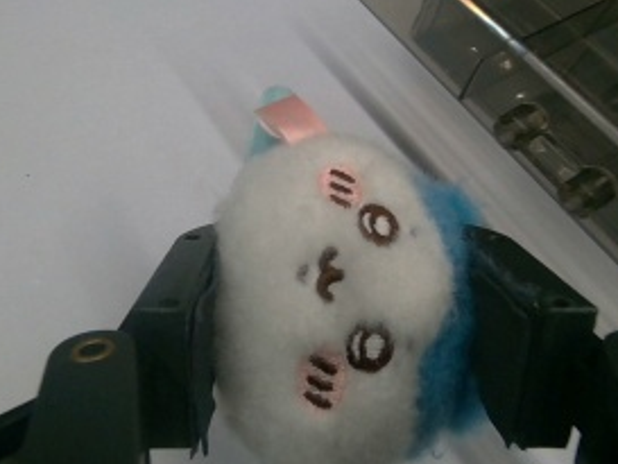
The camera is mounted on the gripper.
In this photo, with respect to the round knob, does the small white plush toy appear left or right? Left.
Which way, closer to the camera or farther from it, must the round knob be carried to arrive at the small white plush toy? Closer.
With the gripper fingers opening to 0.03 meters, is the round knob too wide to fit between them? No.
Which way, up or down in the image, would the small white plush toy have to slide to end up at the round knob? Up.
